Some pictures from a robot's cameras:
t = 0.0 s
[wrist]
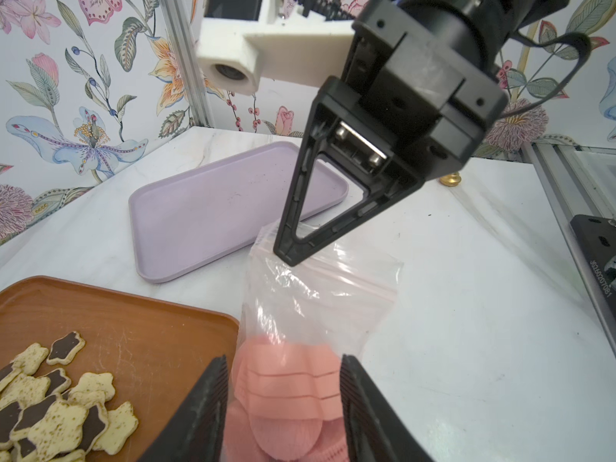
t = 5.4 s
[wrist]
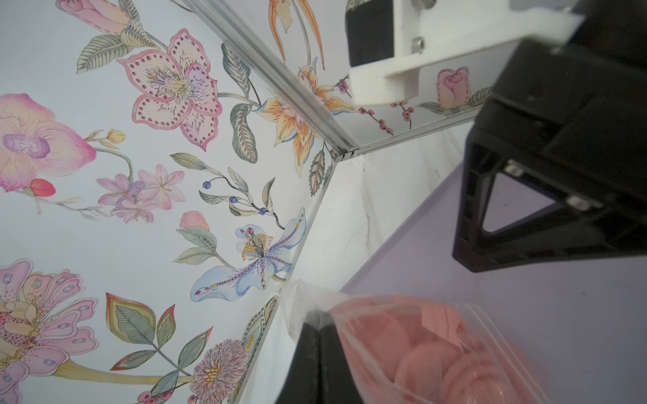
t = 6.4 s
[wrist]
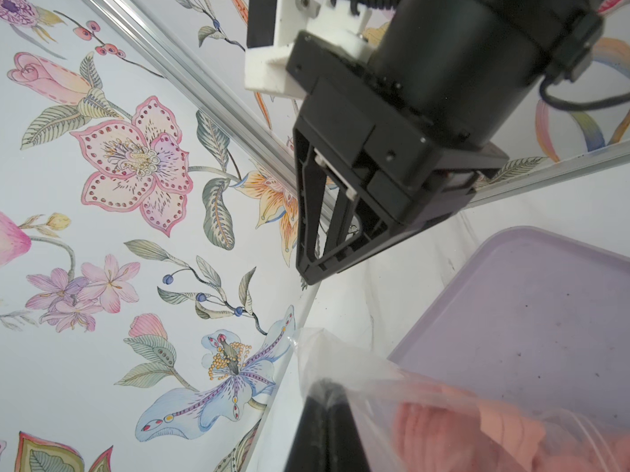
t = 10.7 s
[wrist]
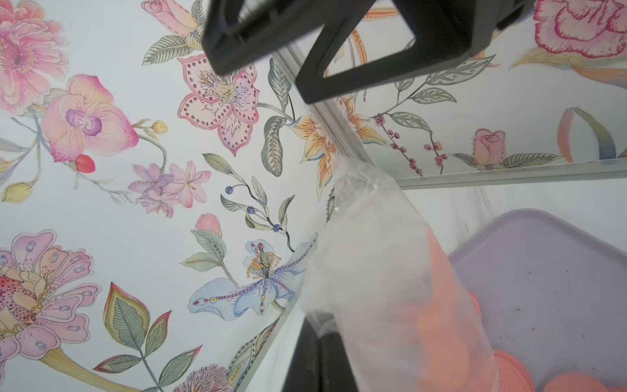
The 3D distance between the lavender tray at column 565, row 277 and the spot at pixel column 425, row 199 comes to 0.198 meters.
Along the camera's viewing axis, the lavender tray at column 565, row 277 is 0.238 meters out.
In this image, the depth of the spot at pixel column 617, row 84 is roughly 0.273 meters.
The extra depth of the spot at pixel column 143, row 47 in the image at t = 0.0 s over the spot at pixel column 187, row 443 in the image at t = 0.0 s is 0.464 meters.
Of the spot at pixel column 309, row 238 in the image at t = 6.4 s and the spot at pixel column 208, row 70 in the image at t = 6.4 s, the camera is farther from the spot at pixel column 208, row 70 in the image at t = 6.4 s.
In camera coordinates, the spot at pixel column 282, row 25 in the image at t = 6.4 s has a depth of 0.141 meters.
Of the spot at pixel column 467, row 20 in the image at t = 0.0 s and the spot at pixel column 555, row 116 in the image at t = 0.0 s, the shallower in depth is the spot at pixel column 467, row 20 in the image at t = 0.0 s.
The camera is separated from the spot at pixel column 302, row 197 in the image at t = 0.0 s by 0.132 meters.
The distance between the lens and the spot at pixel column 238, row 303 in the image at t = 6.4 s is 0.450 meters.
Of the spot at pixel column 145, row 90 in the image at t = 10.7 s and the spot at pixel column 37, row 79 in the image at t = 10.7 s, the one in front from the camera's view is the spot at pixel column 37, row 79 in the image at t = 10.7 s.
